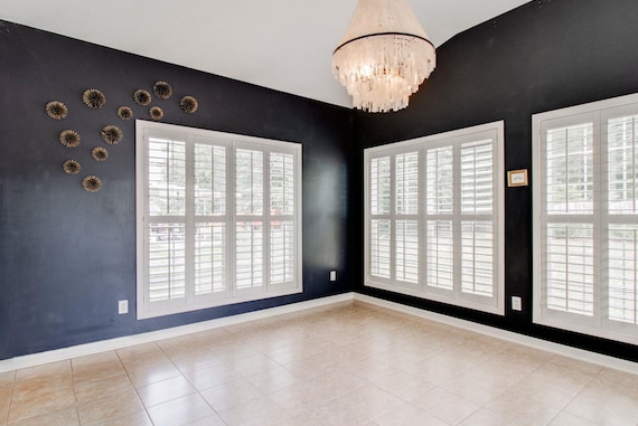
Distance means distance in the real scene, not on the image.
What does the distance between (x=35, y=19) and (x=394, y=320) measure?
4.20m

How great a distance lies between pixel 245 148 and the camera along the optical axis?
13.1 ft

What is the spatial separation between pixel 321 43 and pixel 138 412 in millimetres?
3367

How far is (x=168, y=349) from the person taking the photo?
323 centimetres

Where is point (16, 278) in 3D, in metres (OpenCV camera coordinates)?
(-2.33, 0.51, 2.85)

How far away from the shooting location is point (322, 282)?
15.4 feet

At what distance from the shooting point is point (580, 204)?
9.28 ft

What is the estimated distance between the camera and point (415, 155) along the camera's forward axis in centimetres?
410

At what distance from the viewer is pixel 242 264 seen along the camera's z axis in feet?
12.9

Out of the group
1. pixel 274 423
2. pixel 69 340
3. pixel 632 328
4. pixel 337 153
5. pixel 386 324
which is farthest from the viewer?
pixel 337 153

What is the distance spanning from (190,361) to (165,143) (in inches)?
78.2

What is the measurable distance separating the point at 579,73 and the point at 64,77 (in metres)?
4.25

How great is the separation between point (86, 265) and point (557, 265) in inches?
157

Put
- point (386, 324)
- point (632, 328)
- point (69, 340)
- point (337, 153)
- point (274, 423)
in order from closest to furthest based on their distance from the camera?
point (274, 423) < point (632, 328) < point (69, 340) < point (386, 324) < point (337, 153)

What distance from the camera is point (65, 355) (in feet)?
9.91

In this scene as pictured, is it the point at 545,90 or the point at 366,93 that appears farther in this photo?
the point at 545,90

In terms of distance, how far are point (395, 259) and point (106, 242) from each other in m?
3.04

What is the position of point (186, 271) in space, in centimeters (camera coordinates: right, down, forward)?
(-129, 57, 355)

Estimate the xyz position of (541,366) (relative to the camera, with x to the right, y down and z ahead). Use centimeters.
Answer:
(174, 120, 276)

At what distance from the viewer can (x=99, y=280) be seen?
3.17 meters

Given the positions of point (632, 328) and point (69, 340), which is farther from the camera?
point (69, 340)

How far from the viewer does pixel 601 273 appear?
8.83 ft
